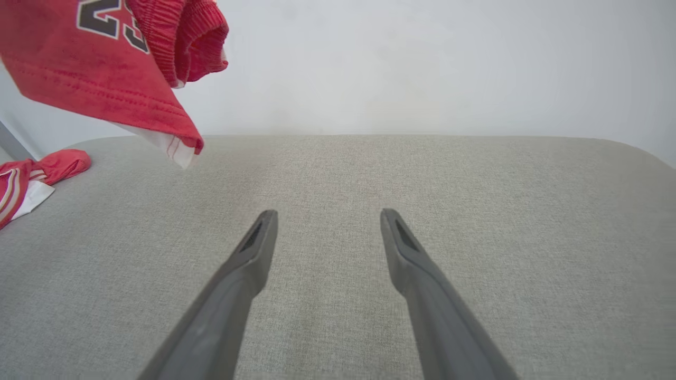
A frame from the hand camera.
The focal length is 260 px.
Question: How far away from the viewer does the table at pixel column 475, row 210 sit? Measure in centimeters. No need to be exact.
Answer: 25 cm

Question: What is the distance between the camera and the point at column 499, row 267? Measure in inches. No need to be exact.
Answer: 8 in

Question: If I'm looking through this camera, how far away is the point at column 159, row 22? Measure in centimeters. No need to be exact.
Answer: 16 cm

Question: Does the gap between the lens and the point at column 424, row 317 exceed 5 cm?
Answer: yep

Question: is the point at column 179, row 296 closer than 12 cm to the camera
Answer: nope

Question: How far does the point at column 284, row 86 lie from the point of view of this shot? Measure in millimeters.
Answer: 525 mm

